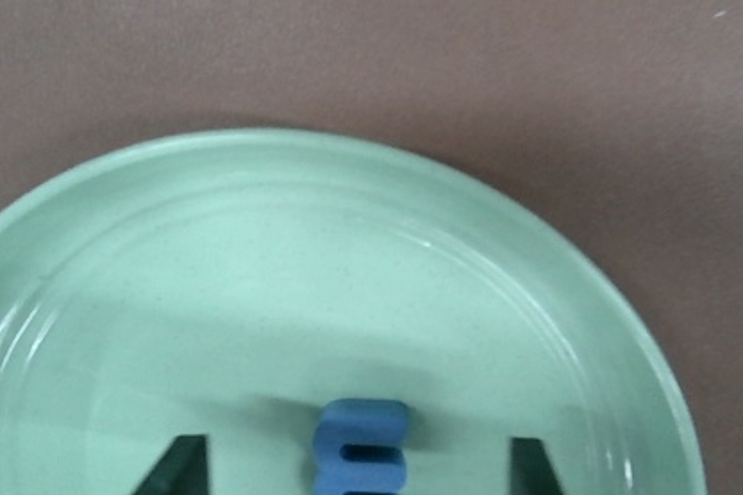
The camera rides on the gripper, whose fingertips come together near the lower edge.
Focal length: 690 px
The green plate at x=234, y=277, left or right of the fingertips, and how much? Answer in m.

left by 0.031m

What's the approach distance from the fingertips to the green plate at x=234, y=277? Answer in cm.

~1.5cm

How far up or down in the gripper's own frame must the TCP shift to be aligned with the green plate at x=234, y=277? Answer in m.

up by 0.049m

